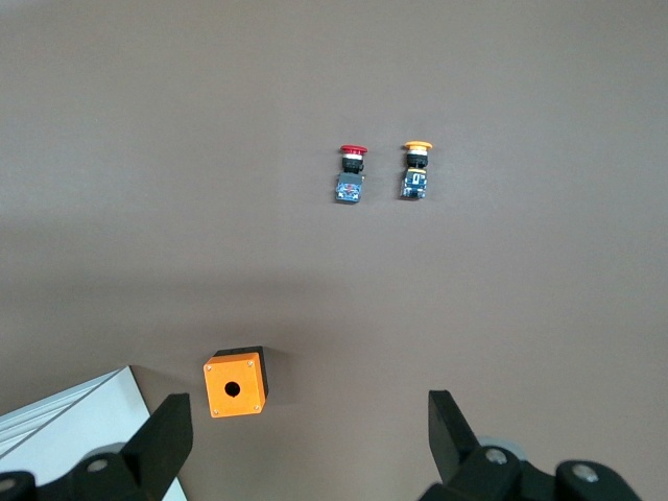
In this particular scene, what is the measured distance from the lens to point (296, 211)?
0.60m

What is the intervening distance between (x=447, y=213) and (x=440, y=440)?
1.618 ft

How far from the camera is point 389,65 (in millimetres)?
576

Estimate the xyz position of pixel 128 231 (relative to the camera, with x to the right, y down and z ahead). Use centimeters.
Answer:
(-31.2, -3.2, 60.4)

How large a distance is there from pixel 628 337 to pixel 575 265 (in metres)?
0.14

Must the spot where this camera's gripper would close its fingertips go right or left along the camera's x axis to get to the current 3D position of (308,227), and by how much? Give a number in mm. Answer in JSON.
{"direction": "left", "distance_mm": 31}

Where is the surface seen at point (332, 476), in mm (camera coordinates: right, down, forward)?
(-6, 356, 636)

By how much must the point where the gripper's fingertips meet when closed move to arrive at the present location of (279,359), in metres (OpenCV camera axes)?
(-0.077, 0.105, 0.455)

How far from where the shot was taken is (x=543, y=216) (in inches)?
23.34

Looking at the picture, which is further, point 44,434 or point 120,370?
point 120,370

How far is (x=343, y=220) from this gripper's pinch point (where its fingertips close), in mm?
447

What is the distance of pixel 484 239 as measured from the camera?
597mm

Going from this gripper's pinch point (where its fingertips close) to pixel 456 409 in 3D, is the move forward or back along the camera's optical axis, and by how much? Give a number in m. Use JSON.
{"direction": "back", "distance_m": 0.032}

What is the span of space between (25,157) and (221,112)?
0.30m

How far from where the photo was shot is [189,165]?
0.59 m

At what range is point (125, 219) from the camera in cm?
60.2

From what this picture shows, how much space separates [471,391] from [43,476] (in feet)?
1.80

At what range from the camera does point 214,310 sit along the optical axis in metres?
0.61

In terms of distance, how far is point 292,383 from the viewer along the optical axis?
622mm

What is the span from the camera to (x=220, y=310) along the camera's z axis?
24.13 inches

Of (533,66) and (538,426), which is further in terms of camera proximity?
(538,426)

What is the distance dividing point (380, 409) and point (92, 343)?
1.500 feet

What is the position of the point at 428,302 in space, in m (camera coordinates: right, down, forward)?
(0.138, 0.075, 0.607)

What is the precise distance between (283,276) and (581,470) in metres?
0.53
